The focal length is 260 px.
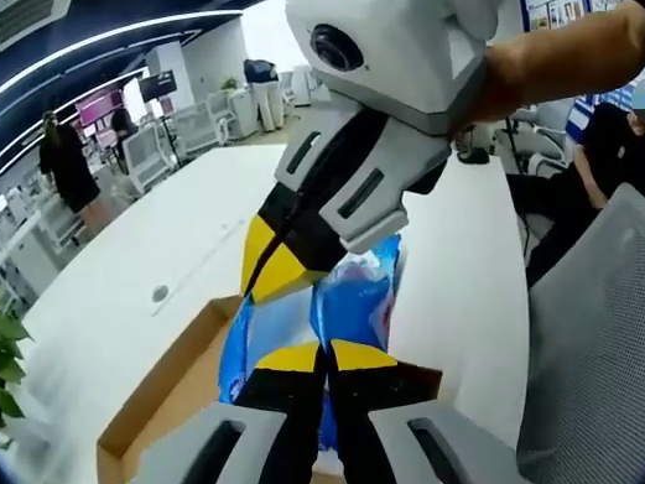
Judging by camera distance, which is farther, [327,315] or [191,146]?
[191,146]

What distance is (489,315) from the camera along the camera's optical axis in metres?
0.294

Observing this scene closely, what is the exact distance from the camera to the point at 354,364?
0.289 ft

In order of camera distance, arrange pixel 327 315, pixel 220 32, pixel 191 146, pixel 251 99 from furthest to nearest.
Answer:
1. pixel 220 32
2. pixel 251 99
3. pixel 191 146
4. pixel 327 315

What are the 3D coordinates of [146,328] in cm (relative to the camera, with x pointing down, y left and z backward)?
(15.9, 31.2, -37.1)

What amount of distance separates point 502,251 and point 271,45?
228.27 inches

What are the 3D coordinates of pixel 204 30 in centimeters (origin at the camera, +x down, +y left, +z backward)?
(-505.6, 292.3, -430.4)

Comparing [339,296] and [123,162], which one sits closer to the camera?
[339,296]

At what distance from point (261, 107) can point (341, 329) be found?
4250mm

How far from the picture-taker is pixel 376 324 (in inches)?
5.39

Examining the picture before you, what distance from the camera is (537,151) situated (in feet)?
4.240

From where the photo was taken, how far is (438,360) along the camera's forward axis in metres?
0.270

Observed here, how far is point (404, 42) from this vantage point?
0.187 ft

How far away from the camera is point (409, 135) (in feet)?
0.335

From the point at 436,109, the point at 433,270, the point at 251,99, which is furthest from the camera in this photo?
the point at 251,99

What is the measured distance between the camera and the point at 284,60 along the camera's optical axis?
4.374 m

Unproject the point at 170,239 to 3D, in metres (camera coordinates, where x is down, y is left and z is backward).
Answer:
(-0.001, 0.380, -0.575)

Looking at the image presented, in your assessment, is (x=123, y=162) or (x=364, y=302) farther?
(x=123, y=162)

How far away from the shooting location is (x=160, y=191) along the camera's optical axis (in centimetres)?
85.0

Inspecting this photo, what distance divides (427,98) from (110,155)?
3195mm

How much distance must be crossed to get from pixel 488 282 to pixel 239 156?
91.0 cm

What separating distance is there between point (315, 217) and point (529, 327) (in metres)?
0.341

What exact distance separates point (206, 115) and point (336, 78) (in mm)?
3176
